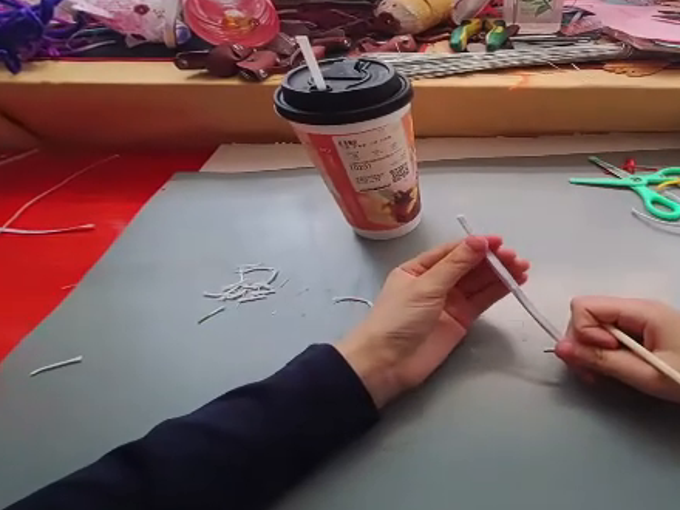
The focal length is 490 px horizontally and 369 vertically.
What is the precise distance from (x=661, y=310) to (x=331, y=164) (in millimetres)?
237

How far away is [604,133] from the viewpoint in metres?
0.467

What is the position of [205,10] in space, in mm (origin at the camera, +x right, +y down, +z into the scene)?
(-162, -381, 578)

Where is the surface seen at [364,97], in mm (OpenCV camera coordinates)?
(12, -125, 289)

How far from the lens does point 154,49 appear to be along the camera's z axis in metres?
0.612

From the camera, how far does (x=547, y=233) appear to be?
1.259 ft

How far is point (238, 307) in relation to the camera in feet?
1.351

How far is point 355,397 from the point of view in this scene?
0.981ft

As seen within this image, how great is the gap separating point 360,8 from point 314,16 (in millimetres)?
61

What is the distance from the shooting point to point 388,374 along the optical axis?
0.964ft

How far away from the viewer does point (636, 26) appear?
1.442 ft

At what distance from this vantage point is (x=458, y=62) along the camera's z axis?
429 mm

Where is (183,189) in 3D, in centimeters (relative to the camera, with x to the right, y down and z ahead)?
(-15.3, -9.2, 55.7)

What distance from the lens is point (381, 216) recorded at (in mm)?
390

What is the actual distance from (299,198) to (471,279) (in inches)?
9.86
